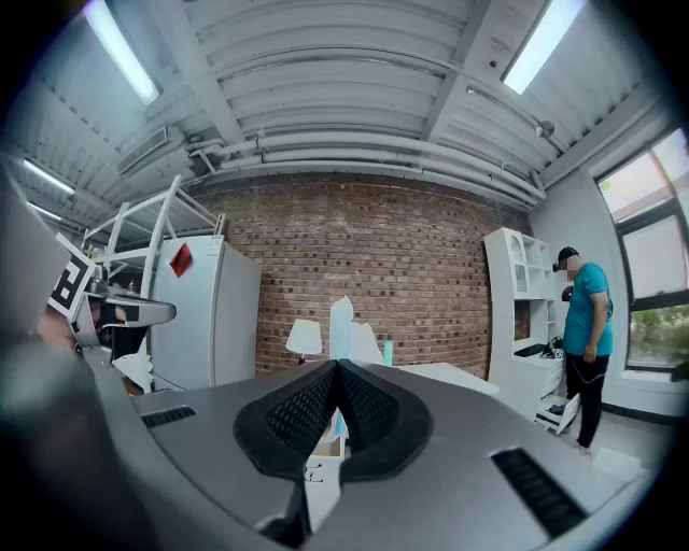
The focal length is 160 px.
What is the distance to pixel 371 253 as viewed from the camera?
1310 millimetres

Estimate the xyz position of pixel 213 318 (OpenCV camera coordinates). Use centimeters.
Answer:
(-62.2, 18.8, 65.5)

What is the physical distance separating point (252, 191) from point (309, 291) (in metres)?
1.162

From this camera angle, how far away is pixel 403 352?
118.8cm

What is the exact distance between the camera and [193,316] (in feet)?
2.016

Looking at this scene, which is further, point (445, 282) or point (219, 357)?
point (445, 282)

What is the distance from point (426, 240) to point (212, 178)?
231.0 cm

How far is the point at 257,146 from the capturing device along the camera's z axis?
1027mm

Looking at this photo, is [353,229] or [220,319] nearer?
[220,319]

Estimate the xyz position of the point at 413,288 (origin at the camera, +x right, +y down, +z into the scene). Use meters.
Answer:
(0.587, 0.081, 1.275)

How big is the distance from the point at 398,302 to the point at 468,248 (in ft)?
3.090

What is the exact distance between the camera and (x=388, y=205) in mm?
1392

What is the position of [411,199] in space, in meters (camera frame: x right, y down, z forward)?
(0.670, -0.772, 1.416)

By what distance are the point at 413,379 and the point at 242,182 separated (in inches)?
78.88

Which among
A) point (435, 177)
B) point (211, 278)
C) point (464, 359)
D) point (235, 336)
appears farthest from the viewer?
point (435, 177)

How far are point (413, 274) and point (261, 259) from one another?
1.283 m

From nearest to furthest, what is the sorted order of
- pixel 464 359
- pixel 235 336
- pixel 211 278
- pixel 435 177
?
pixel 211 278 → pixel 235 336 → pixel 464 359 → pixel 435 177

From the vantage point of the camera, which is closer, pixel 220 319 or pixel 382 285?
pixel 220 319

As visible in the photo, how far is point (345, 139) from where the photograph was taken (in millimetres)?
1042

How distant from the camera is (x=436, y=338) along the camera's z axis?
1211 mm

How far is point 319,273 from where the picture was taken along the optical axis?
1270 mm

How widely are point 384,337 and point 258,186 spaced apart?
1804 millimetres

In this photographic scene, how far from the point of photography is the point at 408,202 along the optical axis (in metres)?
1.406
